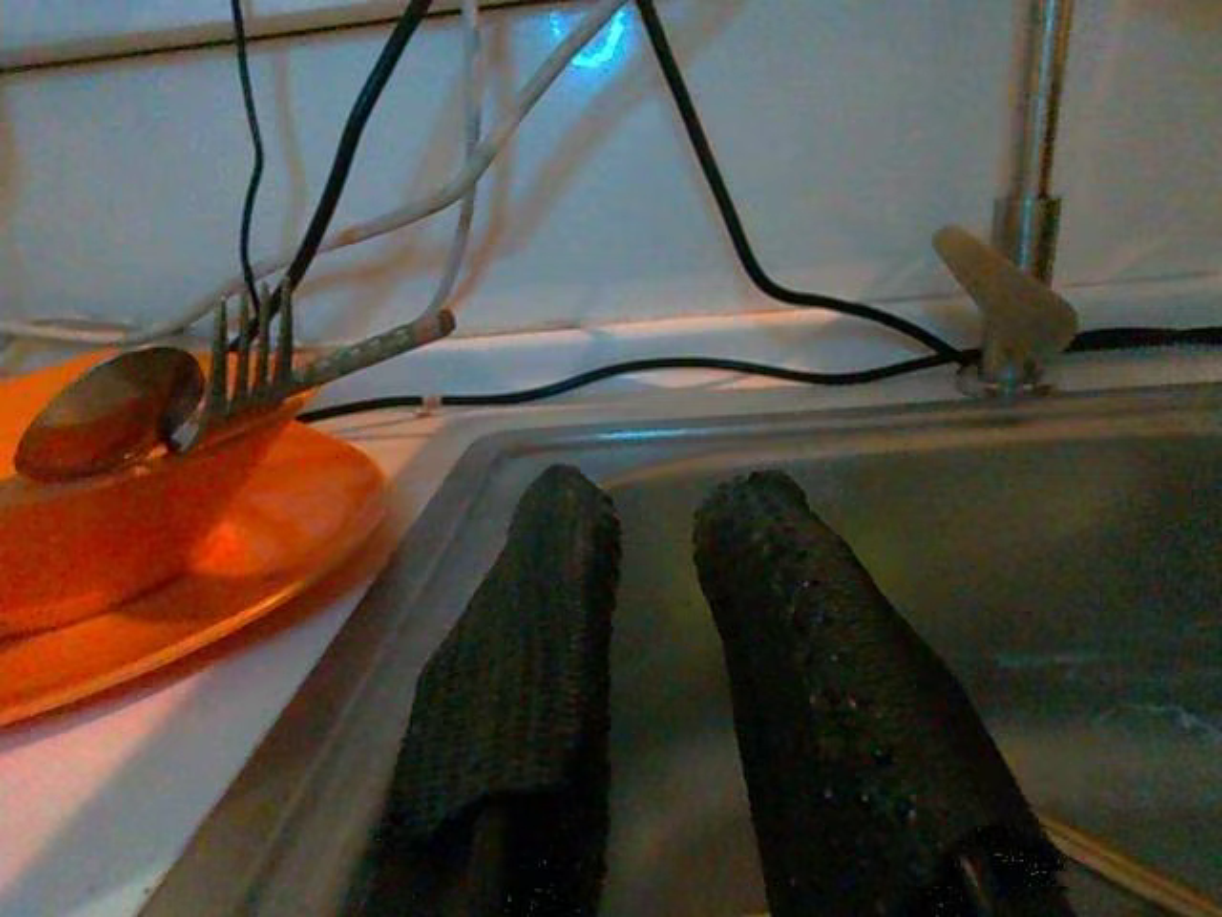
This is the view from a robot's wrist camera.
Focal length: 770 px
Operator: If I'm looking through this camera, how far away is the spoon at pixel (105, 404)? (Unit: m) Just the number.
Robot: 0.198
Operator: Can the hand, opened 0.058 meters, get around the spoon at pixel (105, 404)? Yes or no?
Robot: Yes.
